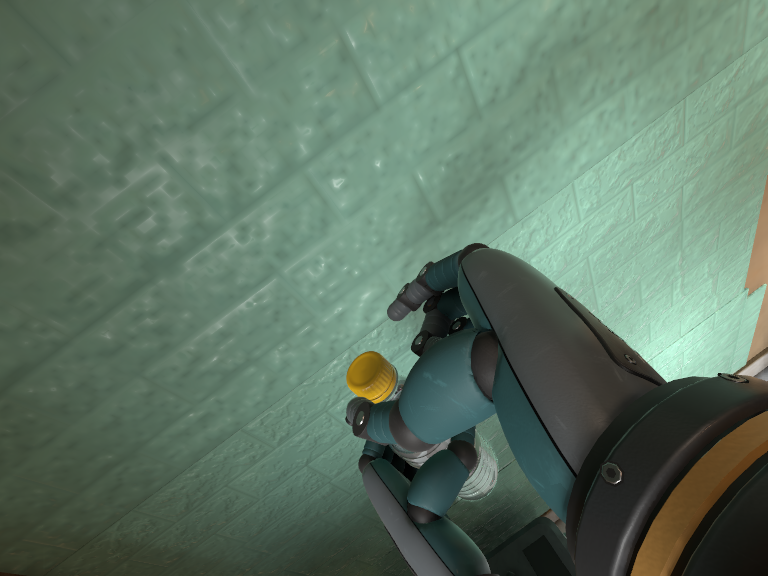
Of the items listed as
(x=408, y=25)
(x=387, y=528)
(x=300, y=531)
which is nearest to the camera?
(x=387, y=528)

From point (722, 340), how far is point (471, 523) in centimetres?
91.0

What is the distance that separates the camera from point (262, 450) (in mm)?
496

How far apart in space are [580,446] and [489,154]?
401 millimetres

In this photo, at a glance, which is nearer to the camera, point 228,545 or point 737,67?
point 737,67

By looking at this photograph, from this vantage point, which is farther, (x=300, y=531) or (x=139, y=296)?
(x=300, y=531)

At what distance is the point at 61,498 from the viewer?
1.360 feet

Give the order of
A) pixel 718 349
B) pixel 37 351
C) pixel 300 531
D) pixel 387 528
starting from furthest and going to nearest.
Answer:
pixel 718 349, pixel 300 531, pixel 37 351, pixel 387 528

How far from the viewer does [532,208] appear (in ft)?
1.486

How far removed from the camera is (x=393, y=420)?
12.1 cm

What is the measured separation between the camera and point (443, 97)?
0.344 meters

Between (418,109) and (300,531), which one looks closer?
(418,109)

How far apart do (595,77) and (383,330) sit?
1.454ft

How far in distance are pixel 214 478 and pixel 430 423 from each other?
54.8cm

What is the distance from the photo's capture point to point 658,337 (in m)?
0.755

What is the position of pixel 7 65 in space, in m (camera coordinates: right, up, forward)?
(-0.290, 0.171, 0.233)

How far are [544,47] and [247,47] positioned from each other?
1.080ft

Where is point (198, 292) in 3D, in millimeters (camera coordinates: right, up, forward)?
(-216, -5, 352)

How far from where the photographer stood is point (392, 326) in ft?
1.536

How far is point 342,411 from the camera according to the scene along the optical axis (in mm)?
515

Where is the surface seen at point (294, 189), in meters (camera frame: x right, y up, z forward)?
(-0.100, 0.110, 0.336)

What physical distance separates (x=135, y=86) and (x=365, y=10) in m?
0.218

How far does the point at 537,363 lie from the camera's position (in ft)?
0.254
